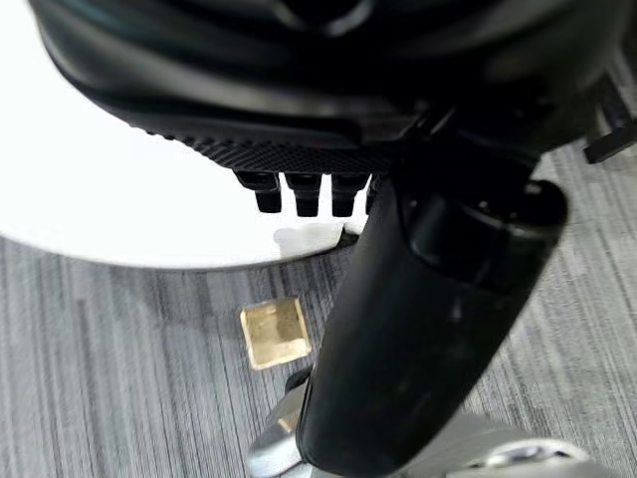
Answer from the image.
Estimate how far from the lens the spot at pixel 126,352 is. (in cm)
58.3 cm.

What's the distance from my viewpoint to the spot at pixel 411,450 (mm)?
69 mm.

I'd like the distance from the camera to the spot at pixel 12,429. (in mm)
547 mm.

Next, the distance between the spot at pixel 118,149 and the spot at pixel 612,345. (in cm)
90.0 cm.

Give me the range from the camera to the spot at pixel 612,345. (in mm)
637 mm.

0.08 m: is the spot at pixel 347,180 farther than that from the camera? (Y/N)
Y.

